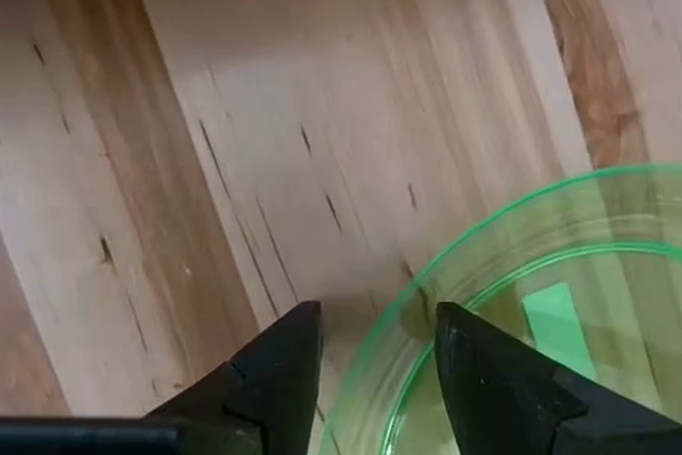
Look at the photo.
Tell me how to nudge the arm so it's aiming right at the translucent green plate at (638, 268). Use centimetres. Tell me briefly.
Shift it 6.2cm to the right and 1.0cm up.

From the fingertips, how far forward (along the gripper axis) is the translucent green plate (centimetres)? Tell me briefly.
It's 0.9cm.

